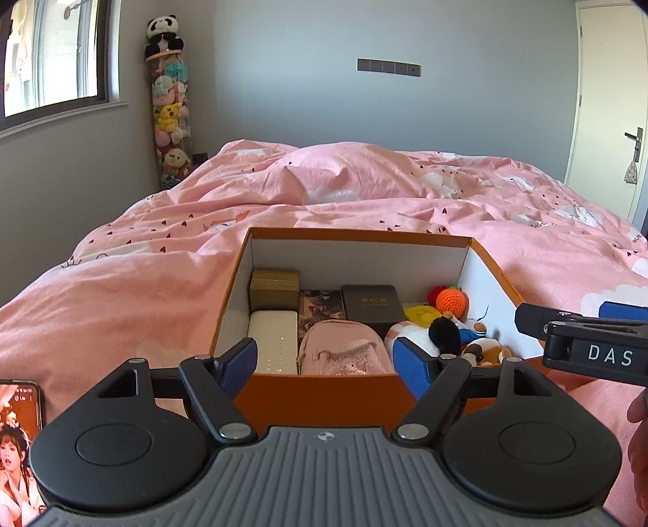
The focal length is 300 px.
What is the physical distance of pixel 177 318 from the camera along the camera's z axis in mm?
298

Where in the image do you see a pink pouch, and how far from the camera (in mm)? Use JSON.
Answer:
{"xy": [344, 355], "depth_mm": 268}

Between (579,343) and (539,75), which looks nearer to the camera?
(579,343)

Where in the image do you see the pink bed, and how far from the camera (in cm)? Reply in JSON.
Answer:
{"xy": [122, 292], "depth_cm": 25.8}

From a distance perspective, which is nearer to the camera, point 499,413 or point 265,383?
point 499,413

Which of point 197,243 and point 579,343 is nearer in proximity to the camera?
point 579,343

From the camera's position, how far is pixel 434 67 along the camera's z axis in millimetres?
1624

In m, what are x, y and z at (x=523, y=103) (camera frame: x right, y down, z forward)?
(1.490, -1.266, 1.664)

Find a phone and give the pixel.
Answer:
[18,438]

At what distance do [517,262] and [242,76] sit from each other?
6.641 feet

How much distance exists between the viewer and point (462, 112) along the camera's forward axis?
1774 millimetres

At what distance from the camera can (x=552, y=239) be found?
390 millimetres

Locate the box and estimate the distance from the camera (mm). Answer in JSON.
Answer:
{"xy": [324, 391], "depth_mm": 189}

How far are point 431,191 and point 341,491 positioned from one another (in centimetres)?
74.9

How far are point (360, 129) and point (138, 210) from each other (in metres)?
1.692

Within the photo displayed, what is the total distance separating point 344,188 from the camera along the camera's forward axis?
0.698 m

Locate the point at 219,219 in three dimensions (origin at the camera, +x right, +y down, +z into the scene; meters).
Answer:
(-0.214, -0.103, 0.575)

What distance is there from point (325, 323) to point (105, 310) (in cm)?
22.2

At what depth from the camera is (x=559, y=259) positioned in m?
0.365

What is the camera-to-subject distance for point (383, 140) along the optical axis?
6.320ft

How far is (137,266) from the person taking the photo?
0.997 feet
